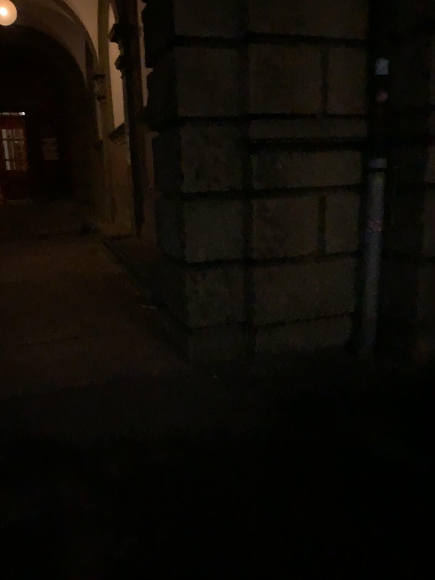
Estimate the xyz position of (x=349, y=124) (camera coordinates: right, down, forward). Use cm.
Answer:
(97, -117, 356)

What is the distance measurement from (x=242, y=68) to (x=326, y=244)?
4.62ft

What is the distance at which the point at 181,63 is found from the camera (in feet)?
10.7

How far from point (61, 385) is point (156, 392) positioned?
2.34ft

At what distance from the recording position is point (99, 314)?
492 centimetres

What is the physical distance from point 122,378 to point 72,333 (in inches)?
44.1

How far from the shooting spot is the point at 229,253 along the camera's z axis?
3605 mm

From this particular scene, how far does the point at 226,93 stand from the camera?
3375mm

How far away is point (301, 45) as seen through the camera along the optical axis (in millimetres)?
3316

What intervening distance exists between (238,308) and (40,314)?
2.27m

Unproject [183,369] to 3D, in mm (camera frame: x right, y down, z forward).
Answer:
(-249, 644, 3641)

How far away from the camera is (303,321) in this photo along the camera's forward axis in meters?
3.81

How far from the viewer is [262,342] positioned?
148 inches

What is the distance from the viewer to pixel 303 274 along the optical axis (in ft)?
12.2

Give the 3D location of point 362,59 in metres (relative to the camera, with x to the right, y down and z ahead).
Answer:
(1.04, -1.61, 3.46)

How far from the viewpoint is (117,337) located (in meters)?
4.34
